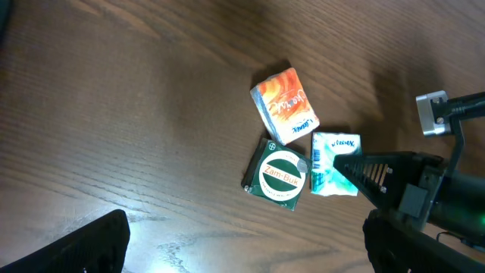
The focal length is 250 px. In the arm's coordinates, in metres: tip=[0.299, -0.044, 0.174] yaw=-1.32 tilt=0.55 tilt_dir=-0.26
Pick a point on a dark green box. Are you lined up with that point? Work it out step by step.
Dark green box: at (278, 169)
Spot straight below the gripper: (194, 170)
Gap right in the image ≈ 0.088 m
Gap up in the image ≈ 0.002 m
Image right, in the arm's axes = (cos(yaw), sin(yaw)) = (cos(-1.32), sin(-1.32)) = (0.248, -0.969)
Image up, in the arm's axes = (-sin(yaw), cos(yaw)) = (0.969, 0.248)
Move = gap right × image right + gap up × image up = 0.088 × (0.248, -0.969) + 0.002 × (0.969, 0.248) = (0.024, -0.085) m
Goal = tip + move = (0.299, -0.044) + (0.024, -0.085) = (0.323, -0.129) m
Distance to move = √(0.024² + (-0.085)²) = 0.088 m
Lined up (within 0.02 m)? 0.088 ≥ 0.02, so no
